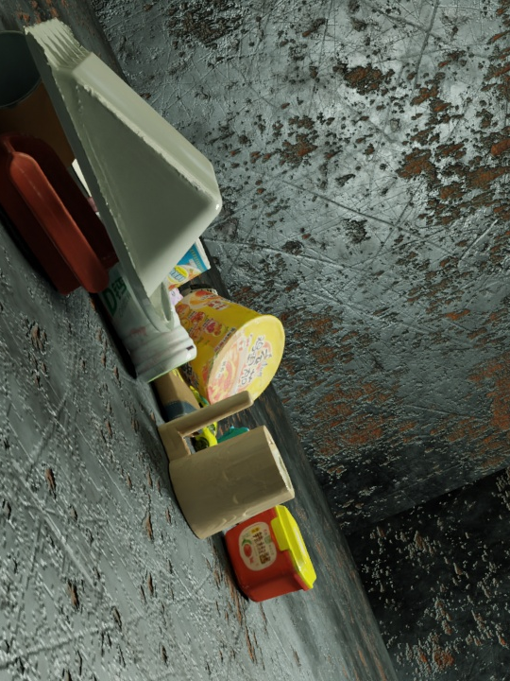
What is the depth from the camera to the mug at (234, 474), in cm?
87.7
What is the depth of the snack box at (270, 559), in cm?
97.3
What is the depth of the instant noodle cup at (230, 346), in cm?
108.9
